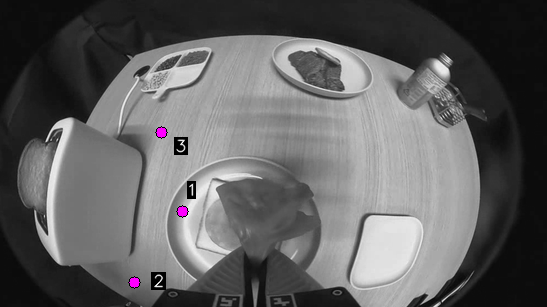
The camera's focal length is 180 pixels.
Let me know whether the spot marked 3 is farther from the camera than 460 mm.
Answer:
No.
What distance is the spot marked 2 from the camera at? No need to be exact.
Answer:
168 mm.
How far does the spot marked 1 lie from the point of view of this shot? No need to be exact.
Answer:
217 mm.
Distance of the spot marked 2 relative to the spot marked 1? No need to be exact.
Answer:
218 mm.
